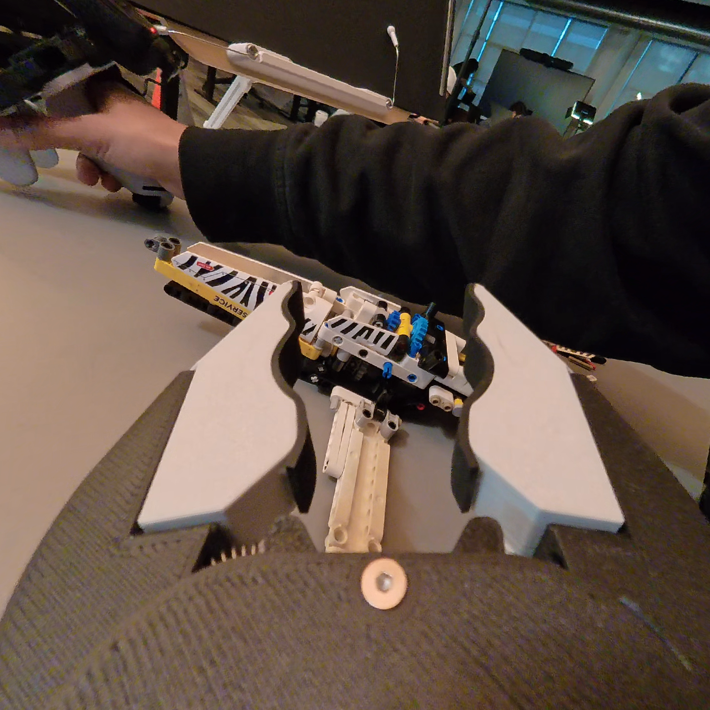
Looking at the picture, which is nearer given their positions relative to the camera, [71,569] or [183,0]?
[71,569]

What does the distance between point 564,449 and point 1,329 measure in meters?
0.258

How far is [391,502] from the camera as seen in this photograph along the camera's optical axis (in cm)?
20.0

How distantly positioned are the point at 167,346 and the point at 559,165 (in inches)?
10.08

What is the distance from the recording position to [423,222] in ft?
0.809

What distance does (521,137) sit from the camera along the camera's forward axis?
225 mm

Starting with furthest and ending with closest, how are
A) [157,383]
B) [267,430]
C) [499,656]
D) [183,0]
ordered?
[183,0] → [157,383] → [267,430] → [499,656]

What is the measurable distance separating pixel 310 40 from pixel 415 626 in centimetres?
50.7

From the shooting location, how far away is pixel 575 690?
43mm

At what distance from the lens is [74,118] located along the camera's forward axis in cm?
28.3

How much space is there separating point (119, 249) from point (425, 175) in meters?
0.227

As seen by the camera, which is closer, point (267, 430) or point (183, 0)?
point (267, 430)

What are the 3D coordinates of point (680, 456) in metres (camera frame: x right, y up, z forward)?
(0.285, -0.087, 0.312)

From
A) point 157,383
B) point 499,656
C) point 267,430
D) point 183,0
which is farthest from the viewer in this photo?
point 183,0

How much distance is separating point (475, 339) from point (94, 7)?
0.319m

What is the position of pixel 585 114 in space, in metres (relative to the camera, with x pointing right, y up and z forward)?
(2.212, 2.299, 3.241)

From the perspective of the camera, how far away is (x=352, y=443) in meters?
0.210

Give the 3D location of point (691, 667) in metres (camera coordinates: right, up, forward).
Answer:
(0.041, -0.037, 0.046)

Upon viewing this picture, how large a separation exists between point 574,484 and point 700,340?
205mm

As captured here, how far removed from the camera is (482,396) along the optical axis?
0.273ft

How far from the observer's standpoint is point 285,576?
5.5 centimetres

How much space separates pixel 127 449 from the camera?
0.079 metres

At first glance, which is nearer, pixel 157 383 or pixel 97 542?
pixel 97 542
